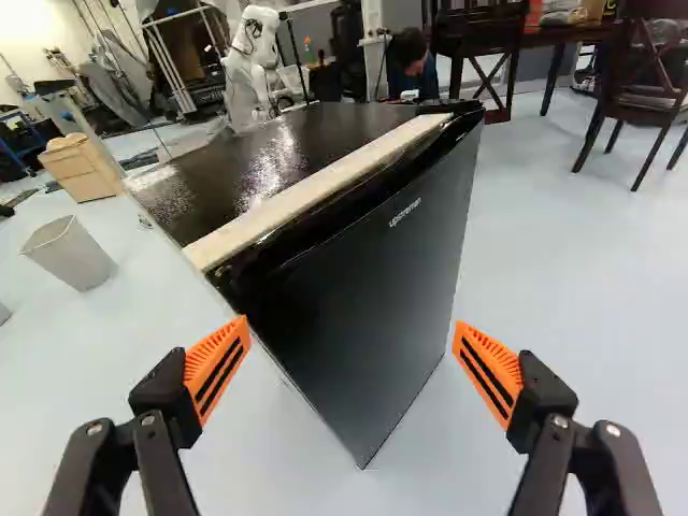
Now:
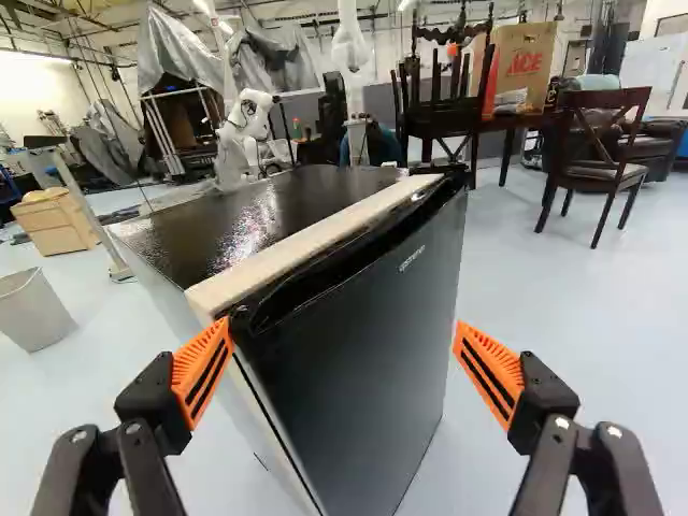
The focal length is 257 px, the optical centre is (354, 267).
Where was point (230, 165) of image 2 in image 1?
[239, 100]
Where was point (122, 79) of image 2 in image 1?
[120, 4]
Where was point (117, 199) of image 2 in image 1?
[136, 142]
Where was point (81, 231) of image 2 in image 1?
[106, 177]
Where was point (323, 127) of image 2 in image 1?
[337, 47]
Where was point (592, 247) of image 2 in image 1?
[633, 190]
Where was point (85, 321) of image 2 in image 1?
[126, 263]
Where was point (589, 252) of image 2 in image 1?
[629, 195]
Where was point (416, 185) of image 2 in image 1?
[418, 129]
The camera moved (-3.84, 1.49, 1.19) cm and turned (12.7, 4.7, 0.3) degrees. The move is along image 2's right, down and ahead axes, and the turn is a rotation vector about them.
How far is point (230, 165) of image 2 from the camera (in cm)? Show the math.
In image 1: (239, 100)
Lens distortion: small
Corrected for the turn = (239, 100) rotated by (-12.7, -4.7, -0.3) degrees = (226, 168)
Parallax in x = 226 - 230 = -4 px, too small to triangulate
Depth ≈ 291.3 cm
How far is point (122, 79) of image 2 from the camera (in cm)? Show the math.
In image 1: (120, 4)
Lens distortion: too large to triangulate
Depth ≈ 583.3 cm
